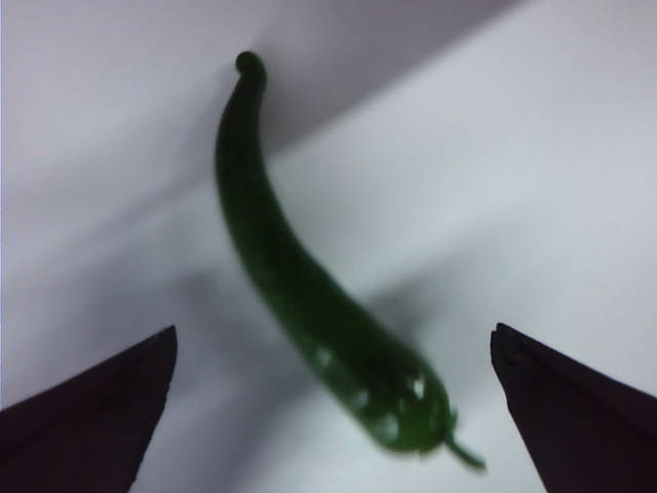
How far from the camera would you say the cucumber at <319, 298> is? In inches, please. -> Roughly 6.4 in from the viewpoint.
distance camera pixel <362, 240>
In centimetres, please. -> 19.8 cm, roughly.
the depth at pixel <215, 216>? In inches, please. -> That's 7.7 in.
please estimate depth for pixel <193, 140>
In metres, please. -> Roughly 0.200 m from the viewpoint.
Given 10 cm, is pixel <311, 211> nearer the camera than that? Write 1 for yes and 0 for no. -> 0
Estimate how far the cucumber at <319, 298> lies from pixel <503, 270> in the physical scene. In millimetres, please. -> Around 89 mm, point to point.
